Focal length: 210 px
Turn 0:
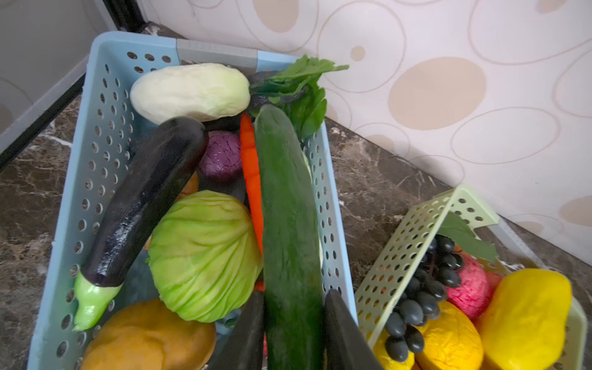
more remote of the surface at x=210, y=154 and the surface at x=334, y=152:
the surface at x=334, y=152
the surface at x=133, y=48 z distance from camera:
0.197 meters
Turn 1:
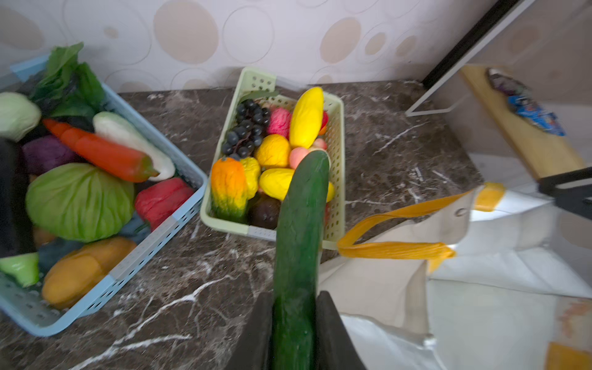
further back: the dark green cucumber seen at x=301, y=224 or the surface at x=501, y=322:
the surface at x=501, y=322
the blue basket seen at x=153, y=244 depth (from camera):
0.242 meters
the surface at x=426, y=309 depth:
0.157 meters
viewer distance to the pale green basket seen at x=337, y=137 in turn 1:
0.406 meters
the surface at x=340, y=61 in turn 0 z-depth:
0.270 meters
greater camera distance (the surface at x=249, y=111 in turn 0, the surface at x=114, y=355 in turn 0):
the surface at x=249, y=111 in turn 0
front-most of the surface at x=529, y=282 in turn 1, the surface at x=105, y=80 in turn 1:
the surface at x=529, y=282 in turn 1
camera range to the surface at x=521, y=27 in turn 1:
0.529 meters
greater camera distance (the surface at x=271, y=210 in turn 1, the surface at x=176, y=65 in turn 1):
the surface at x=176, y=65 in turn 1
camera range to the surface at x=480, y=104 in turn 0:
0.254 meters
